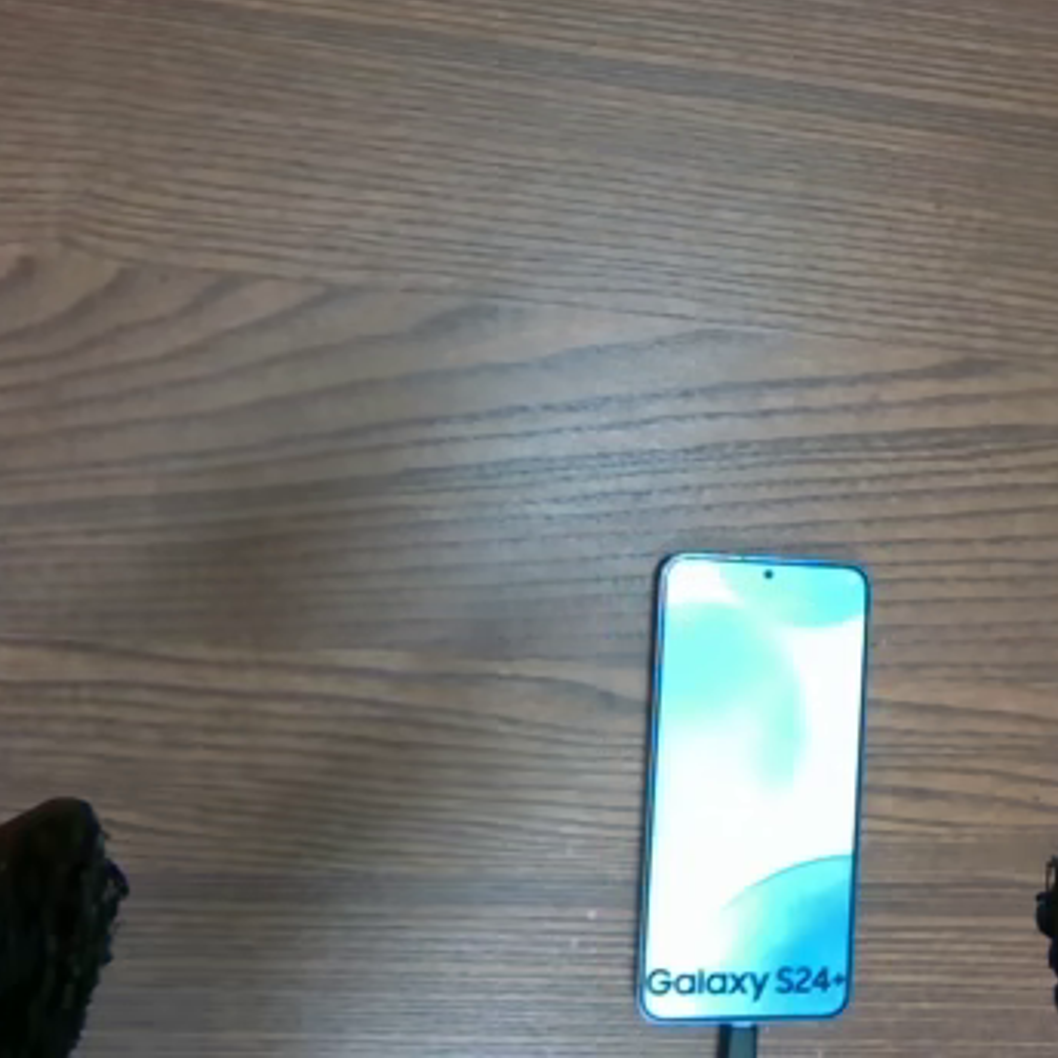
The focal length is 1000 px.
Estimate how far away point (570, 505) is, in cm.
34.2
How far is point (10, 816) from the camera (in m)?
0.310
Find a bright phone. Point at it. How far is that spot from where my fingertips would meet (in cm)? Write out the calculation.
Where the fingertips would meet: at (589, 859), depth ~ 9.5 cm
Bright phone: at (764, 616), depth ~ 34.4 cm
Ahead = object depth - fingertip depth = 34.4 - 9.5 = 24.9 cm
Right of the fingertips ~ 5.8 cm
Down from the fingertips ~ 0.4 cm
Straight-line distance = sqrt(ahead**2 + right**2 + down**2) = sqrt(24.9**2 + 5.8**2 + 0.4**2) = 25.6 cm
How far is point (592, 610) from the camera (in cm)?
34.3
